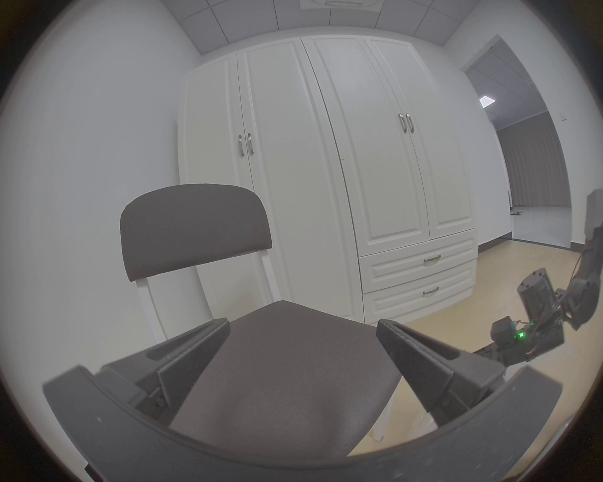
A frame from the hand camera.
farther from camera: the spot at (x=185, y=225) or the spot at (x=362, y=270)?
the spot at (x=362, y=270)
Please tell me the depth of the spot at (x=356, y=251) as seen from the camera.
approx. 708 millimeters
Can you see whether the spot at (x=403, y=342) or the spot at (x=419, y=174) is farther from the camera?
the spot at (x=419, y=174)
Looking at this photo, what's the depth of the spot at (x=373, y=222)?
approx. 689 millimeters
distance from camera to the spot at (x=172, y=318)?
approx. 709 millimeters
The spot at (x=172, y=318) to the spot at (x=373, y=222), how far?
approx. 1161 millimeters
